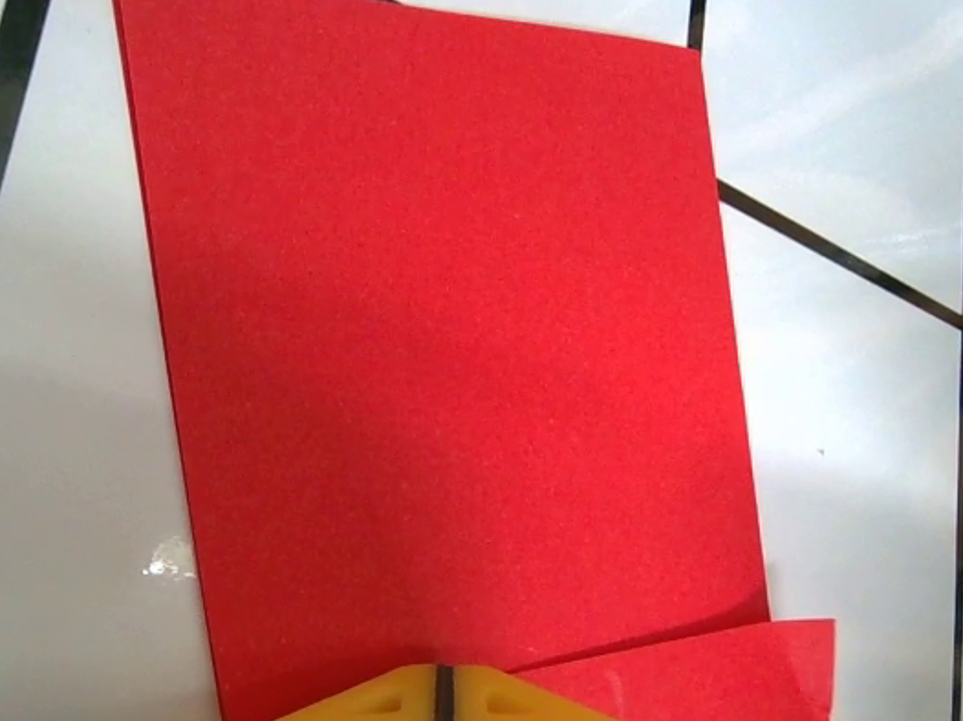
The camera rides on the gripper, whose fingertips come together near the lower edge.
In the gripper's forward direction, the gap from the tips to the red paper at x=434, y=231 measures 3.5 cm.
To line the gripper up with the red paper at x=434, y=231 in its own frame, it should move 0.2 cm left and 5.3 cm up.
